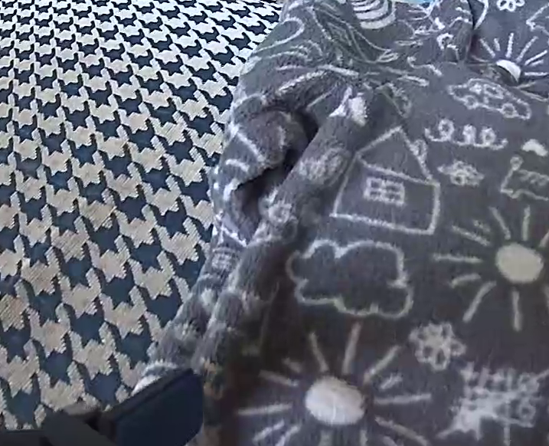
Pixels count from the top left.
Prompt: What's the distance from my viewpoint to the spot at pixel x=88, y=290?
Response: 0.237 m.

Prompt: What's the distance from my viewpoint to the spot at pixel x=426, y=250?
Response: 0.188 m.

Prompt: What's the distance from my viewpoint to the spot at pixel x=514, y=246?
Response: 0.187 m.

Prompt: What's the distance from my viewpoint to the spot at pixel x=307, y=101?
Response: 0.209 m.

Prompt: What's the distance from my viewpoint to the spot at pixel x=341, y=104?
Response: 0.207 m.

